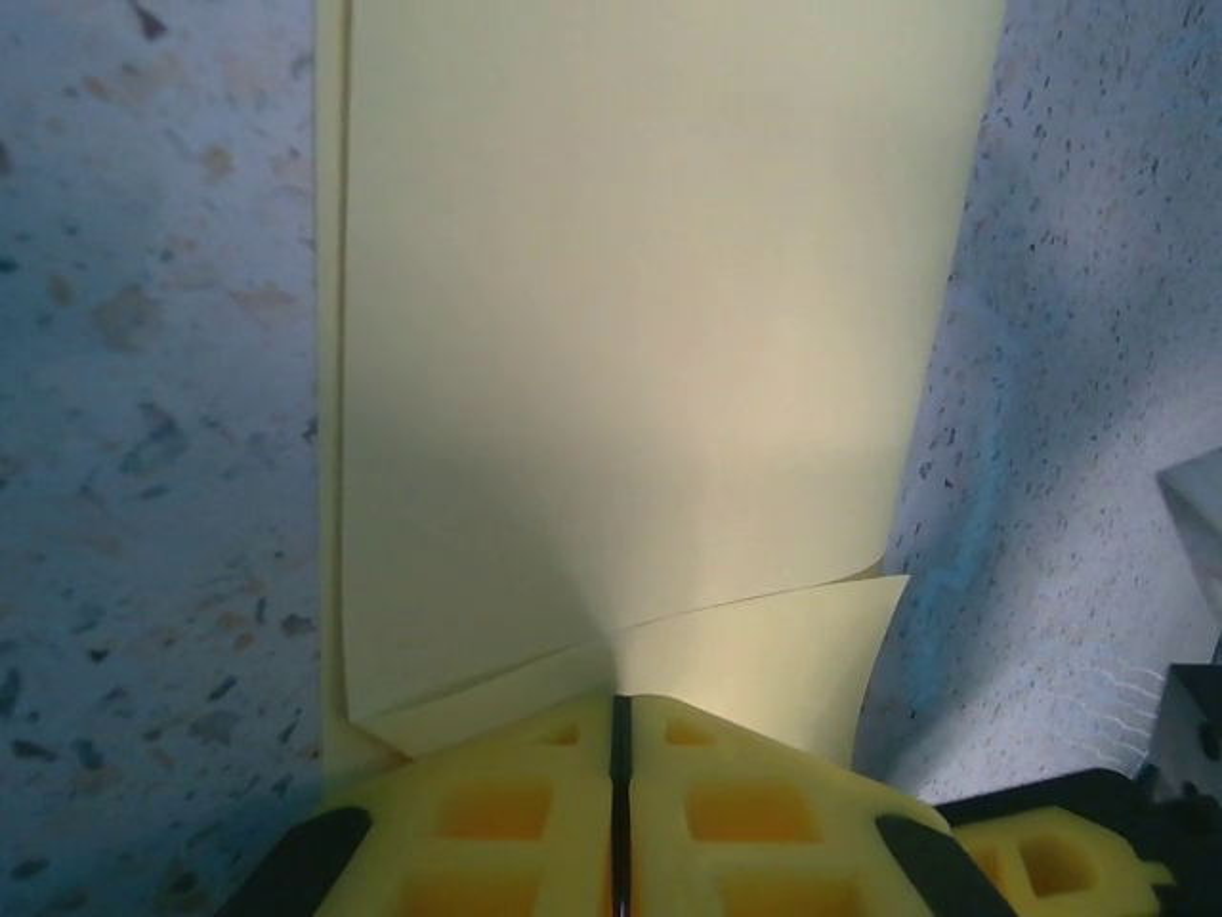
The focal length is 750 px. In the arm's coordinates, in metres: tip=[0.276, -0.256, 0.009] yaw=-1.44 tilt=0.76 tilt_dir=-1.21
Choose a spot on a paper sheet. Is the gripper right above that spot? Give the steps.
Paper sheet: at (652, 230)
Spot straight below the gripper: (610, 723)
Offset right in the picture ≈ 0.006 m
Offset up in the picture ≈ 0.060 m
Picture right, in the arm's axes = (cos(yaw), sin(yaw)) = (cos(-1.44), sin(-1.44)) = (0.130, -0.991)
Picture up, in the arm's axes = (-sin(yaw), cos(yaw)) = (0.991, 0.130)
Move = offset right × picture right + offset up × picture up = 0.006 × (0.130, -0.991) + 0.060 × (0.991, 0.130) = (0.060, 0.002) m
New position = tip + move = (0.276, -0.256) + (0.060, 0.002) = (0.336, -0.254) m
Distance to move = √(0.060² + 0.002²) = 0.060 m
Lined up (within 0.02 m)? 0.060 ≥ 0.02, so no
